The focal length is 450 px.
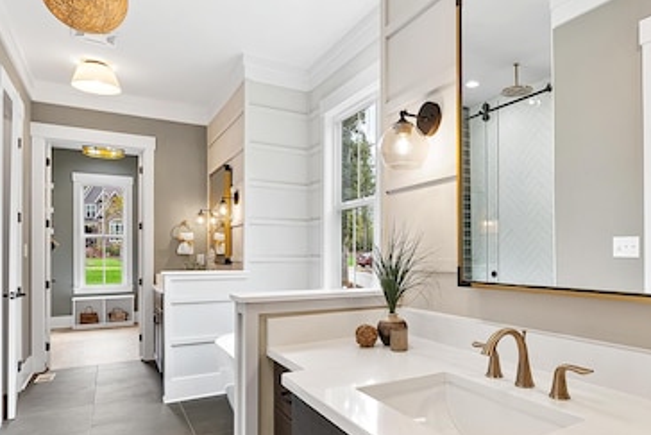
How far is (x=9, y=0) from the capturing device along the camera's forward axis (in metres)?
3.56

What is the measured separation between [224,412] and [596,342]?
3168mm

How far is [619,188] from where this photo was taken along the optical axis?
0.98 m

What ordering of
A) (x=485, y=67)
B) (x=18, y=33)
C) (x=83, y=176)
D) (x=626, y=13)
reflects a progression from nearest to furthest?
(x=626, y=13) → (x=485, y=67) → (x=18, y=33) → (x=83, y=176)

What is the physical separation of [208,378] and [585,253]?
3.57 meters

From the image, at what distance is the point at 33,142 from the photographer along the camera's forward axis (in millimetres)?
5017

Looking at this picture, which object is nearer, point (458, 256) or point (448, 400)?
point (448, 400)

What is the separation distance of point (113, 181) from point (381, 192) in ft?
24.8

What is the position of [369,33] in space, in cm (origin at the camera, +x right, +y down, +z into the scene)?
(35, -130, 330)

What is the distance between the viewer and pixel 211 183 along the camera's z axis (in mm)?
5487

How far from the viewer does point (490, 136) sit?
1419 mm

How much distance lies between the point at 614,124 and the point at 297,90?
11.7 feet

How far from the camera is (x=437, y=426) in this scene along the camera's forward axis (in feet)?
3.82

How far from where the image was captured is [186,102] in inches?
218

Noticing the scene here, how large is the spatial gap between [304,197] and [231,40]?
140 cm

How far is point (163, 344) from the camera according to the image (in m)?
3.92

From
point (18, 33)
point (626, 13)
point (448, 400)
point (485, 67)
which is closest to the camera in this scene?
point (626, 13)

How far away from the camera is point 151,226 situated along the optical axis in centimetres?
531

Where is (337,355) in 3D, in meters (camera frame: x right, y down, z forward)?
(0.05, 0.46, 1.47)

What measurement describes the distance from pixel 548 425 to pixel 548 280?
0.40 metres

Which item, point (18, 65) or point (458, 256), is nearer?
point (458, 256)

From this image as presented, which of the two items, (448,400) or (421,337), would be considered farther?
(421,337)

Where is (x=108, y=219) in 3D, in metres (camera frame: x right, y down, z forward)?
(-3.64, 0.09, 8.56)
